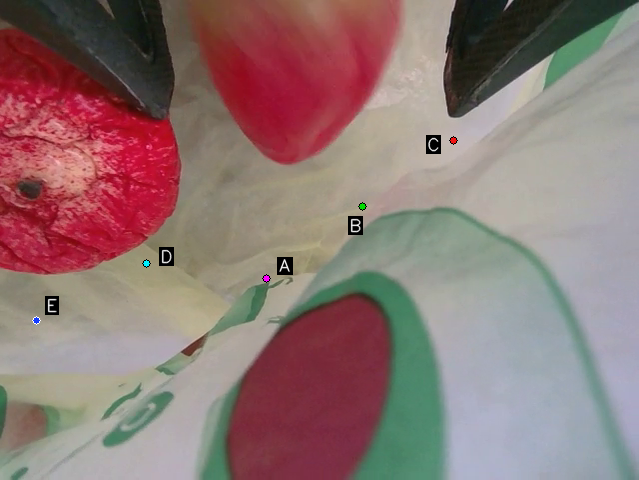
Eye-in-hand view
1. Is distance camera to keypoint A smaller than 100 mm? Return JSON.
{"answer": false}
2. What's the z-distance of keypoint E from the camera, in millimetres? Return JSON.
{"answer_mm": 173}
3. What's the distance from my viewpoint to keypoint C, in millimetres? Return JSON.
{"answer_mm": 221}
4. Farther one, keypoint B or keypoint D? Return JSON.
{"answer": "keypoint B"}
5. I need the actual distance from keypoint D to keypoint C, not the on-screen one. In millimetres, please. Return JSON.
{"answer_mm": 176}
